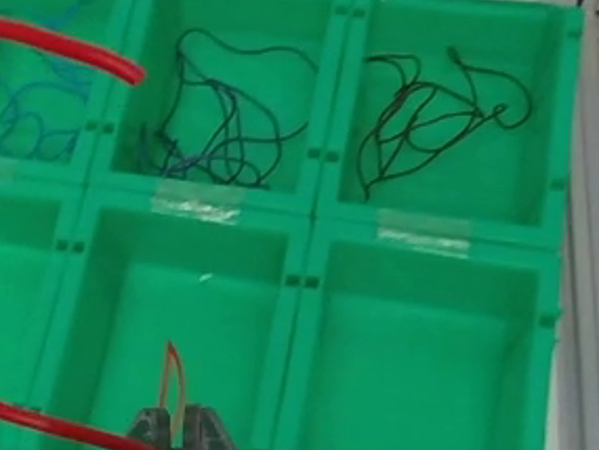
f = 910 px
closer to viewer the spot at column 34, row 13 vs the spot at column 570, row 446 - the spot at column 570, row 446
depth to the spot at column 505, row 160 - 22.0 inches
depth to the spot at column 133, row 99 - 20.0 inches
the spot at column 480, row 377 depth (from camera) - 19.9 inches
